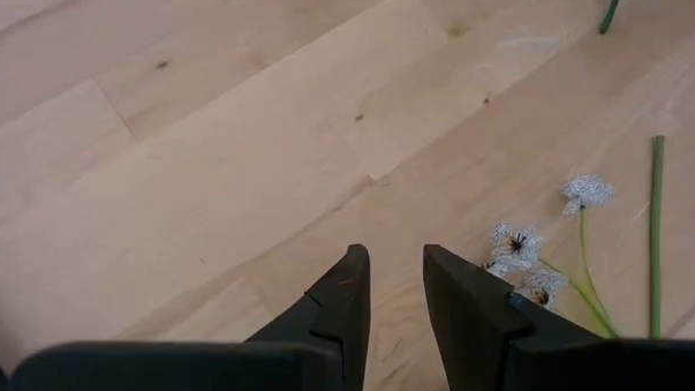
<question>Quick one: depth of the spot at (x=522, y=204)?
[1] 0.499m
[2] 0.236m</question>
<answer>2</answer>
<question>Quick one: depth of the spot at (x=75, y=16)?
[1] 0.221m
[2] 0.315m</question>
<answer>1</answer>
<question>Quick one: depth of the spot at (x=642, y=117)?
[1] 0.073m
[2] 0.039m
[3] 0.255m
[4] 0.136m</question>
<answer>3</answer>
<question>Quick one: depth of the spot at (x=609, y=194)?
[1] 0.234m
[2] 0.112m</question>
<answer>1</answer>
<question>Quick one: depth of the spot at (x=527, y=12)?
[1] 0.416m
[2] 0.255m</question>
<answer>2</answer>
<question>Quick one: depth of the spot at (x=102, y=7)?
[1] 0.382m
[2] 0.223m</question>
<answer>2</answer>
